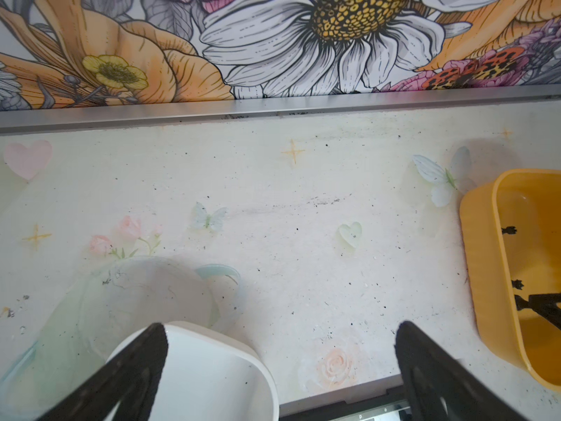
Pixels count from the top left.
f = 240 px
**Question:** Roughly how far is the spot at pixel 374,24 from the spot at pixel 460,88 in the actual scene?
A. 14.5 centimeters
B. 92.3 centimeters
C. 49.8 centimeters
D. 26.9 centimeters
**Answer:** D

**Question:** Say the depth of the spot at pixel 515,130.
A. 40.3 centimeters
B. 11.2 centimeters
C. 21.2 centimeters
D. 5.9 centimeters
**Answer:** A

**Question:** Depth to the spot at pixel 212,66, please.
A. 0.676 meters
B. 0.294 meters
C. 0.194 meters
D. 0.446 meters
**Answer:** B

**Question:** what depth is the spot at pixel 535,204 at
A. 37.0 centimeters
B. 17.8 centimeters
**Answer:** A

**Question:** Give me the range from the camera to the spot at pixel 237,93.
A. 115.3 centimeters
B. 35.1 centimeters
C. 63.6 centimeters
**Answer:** B

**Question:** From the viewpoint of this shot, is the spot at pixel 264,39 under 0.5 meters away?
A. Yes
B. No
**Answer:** A

